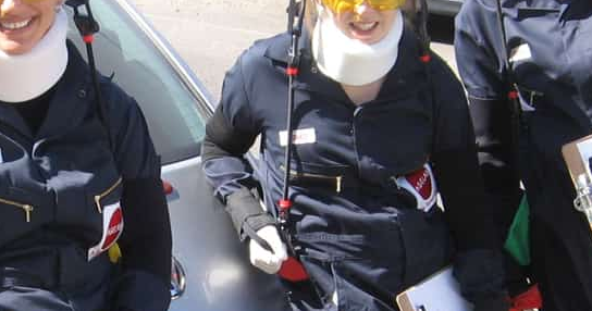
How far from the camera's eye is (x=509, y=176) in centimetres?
357

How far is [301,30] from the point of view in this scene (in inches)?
127

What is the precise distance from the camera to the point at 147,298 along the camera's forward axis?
278 centimetres

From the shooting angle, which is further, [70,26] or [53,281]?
[70,26]

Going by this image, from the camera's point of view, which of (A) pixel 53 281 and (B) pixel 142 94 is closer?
(A) pixel 53 281

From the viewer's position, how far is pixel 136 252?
9.38 feet

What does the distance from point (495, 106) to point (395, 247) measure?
550 millimetres

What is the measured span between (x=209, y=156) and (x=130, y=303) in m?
0.71

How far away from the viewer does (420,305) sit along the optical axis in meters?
3.13

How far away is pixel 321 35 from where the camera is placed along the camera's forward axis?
3.17m

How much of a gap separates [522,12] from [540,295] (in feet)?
2.27

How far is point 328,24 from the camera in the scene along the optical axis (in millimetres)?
3148

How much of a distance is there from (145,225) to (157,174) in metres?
0.11

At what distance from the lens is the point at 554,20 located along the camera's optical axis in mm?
3461

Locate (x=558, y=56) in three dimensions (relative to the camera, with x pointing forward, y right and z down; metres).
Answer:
(3.43, 0.62, -0.24)

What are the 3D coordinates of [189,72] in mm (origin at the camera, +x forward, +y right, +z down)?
(3928, -291, -228)

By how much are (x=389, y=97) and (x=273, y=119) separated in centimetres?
26

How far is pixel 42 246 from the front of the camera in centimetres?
270

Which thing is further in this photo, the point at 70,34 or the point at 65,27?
the point at 70,34

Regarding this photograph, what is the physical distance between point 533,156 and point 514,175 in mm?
89

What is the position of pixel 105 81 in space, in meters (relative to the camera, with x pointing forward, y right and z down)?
(2.84, -0.38, -0.15)
